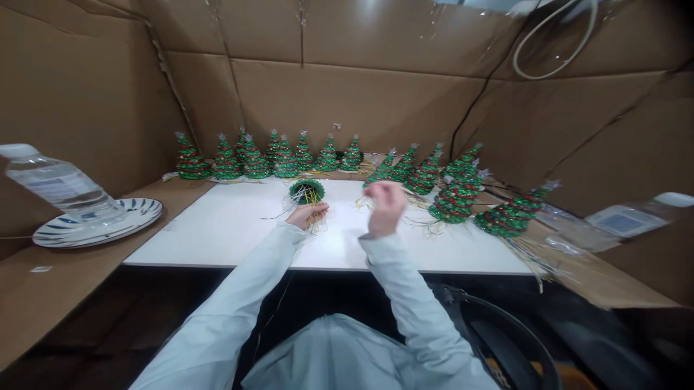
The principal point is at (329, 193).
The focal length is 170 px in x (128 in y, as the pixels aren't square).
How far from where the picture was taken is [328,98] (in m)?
0.627

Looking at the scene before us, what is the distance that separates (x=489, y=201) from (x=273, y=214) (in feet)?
2.420

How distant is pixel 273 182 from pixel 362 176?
357mm

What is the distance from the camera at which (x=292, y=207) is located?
1.568 ft

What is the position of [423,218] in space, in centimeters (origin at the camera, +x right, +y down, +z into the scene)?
(26.9, 9.3, 48.8)

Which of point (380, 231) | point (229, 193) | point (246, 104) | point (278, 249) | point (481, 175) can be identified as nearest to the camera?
point (380, 231)

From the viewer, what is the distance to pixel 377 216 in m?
0.231

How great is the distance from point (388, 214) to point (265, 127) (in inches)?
26.36

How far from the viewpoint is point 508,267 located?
1.177 feet

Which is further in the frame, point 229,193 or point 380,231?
point 229,193

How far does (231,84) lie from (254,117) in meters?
0.137

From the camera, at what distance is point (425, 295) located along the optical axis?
0.236 metres

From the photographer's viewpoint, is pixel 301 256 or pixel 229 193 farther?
pixel 229 193

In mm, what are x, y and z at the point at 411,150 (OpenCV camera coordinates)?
(304, -215, 630)

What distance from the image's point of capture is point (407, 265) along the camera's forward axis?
0.782ft

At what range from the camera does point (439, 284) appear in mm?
426

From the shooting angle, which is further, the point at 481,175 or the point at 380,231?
the point at 481,175

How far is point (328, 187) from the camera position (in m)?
0.629

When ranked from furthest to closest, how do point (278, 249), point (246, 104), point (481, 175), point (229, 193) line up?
point (246, 104), point (229, 193), point (481, 175), point (278, 249)

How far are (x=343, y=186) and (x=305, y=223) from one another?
0.292 meters

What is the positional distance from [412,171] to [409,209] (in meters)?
0.249

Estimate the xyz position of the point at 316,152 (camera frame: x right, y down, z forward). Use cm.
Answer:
(-5.4, -24.4, 74.9)

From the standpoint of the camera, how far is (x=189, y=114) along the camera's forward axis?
2.077ft
